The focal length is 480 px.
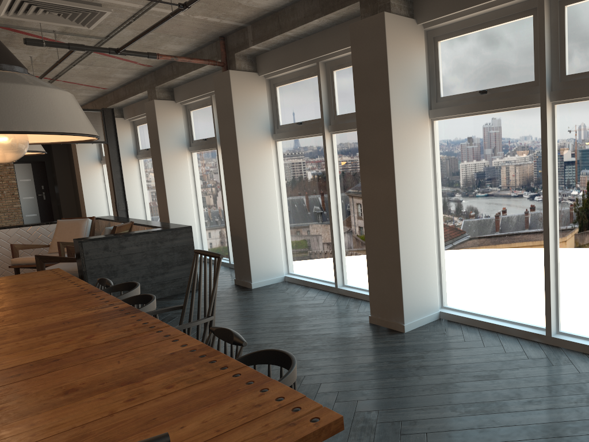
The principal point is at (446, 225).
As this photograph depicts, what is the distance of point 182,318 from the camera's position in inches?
108

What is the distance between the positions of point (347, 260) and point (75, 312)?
3.16 meters

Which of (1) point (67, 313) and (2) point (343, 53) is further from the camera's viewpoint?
(2) point (343, 53)

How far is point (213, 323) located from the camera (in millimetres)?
2577

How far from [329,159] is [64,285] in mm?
2803

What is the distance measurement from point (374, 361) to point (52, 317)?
1947 mm

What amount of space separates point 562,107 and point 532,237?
103 cm

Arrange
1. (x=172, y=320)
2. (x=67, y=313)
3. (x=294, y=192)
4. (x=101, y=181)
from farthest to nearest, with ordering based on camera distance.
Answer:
(x=101, y=181)
(x=294, y=192)
(x=172, y=320)
(x=67, y=313)

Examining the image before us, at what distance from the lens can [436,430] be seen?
262cm

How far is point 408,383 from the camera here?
320 centimetres

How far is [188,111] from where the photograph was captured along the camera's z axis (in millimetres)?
7941

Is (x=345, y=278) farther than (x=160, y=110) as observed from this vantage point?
No

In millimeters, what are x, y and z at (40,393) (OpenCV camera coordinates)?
(-1305, 539, 1541)

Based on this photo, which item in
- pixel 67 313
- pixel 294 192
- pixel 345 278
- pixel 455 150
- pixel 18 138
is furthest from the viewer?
pixel 294 192

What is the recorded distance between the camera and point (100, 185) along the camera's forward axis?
11741mm

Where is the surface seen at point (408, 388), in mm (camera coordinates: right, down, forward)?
(-243, 1063, 3136)

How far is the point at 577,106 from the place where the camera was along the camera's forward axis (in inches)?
135

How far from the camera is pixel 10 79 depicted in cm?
95

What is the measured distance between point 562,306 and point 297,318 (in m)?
2.60

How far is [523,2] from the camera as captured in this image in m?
3.59

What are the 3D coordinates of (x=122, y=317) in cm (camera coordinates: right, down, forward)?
(-158, 45, 234)

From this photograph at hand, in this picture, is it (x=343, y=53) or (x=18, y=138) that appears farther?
(x=343, y=53)

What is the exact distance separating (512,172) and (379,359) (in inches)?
70.7
